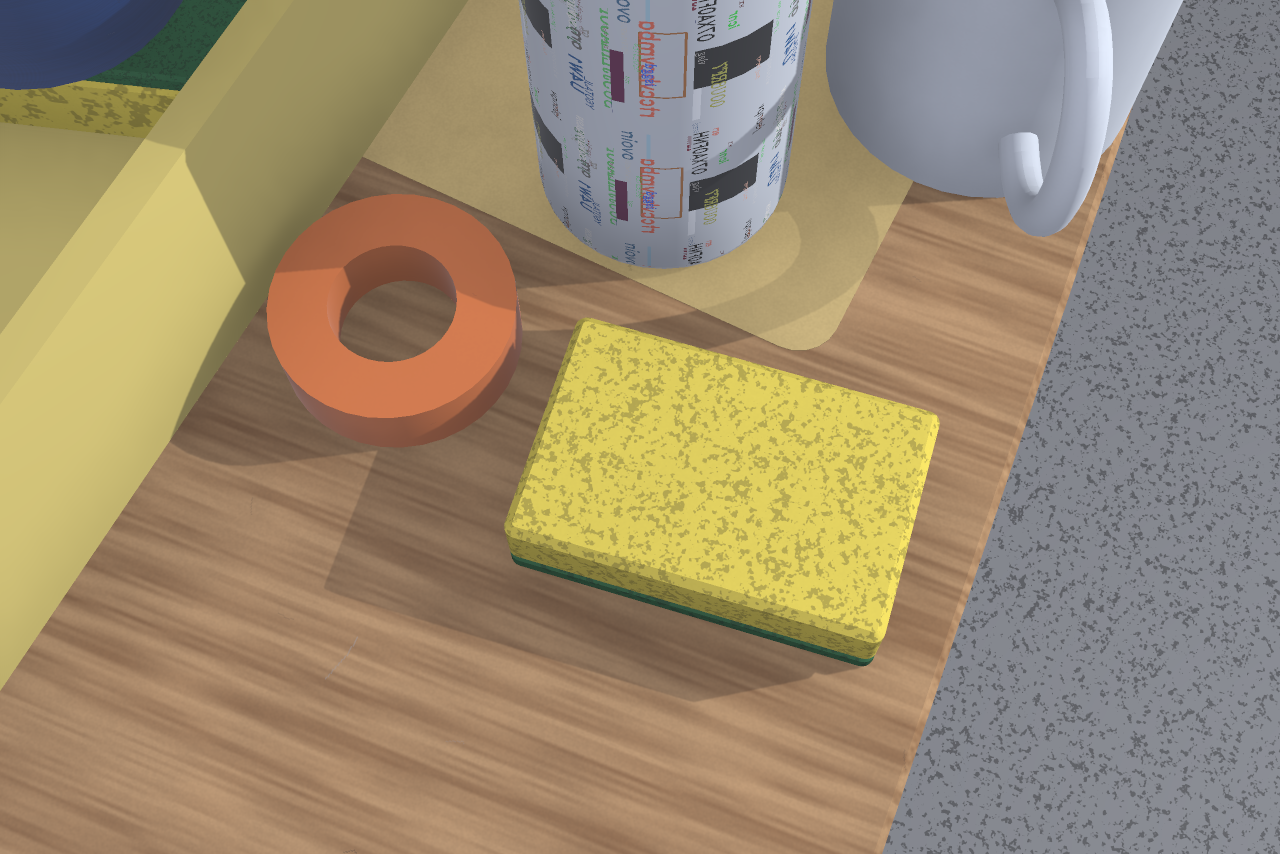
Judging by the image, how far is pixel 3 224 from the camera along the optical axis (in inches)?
16.98

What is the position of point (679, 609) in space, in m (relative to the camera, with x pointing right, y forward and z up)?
(0.009, 0.389, -0.043)

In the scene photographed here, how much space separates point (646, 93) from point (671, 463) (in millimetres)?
86

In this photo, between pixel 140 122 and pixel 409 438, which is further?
pixel 140 122

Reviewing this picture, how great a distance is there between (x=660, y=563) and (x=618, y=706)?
0.124 feet

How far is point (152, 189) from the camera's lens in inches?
13.86

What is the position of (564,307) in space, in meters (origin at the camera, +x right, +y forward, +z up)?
(-0.019, 0.424, 0.031)

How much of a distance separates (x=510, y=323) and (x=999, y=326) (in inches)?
4.93

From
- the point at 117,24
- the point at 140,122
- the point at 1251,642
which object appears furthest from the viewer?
the point at 1251,642

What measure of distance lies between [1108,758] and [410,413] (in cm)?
93.1

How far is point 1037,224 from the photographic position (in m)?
0.381

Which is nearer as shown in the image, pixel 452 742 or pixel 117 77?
pixel 452 742

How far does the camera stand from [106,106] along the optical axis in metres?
0.426

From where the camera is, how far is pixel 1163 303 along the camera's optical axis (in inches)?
52.70

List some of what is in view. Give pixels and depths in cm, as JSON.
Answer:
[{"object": "mug", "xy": [994, 92], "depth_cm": 39.2}]

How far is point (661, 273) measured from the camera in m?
0.428

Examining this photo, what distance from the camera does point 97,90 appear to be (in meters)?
0.419

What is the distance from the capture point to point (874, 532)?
0.375 metres
